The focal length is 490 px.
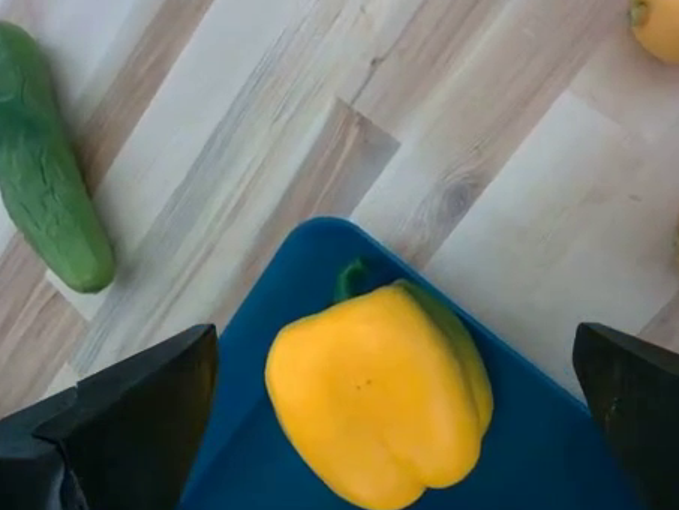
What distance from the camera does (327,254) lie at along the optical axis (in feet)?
0.608

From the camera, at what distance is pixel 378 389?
6.26 inches

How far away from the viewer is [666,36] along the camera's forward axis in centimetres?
17.0

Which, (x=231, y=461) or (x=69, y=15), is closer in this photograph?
(x=231, y=461)

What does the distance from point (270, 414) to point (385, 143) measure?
148 mm

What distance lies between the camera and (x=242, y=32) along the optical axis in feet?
0.843

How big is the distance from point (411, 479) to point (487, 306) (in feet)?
0.283

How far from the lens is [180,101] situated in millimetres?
268

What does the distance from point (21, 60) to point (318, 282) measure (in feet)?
0.717

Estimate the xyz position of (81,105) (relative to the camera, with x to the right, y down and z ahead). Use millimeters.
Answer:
(-151, -87, 289)

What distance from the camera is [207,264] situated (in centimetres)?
26.2

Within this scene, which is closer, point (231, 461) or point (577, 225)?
point (577, 225)

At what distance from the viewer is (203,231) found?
26.3 centimetres

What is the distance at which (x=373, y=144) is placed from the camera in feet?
0.770

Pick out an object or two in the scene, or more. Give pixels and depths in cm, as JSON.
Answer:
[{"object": "yellow bell pepper", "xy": [378, 395], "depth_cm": 15.9}]

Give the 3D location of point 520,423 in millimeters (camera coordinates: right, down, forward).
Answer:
(81, 75, 211)

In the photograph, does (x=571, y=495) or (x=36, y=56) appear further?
(x=36, y=56)

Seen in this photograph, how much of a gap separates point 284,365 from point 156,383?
91 millimetres
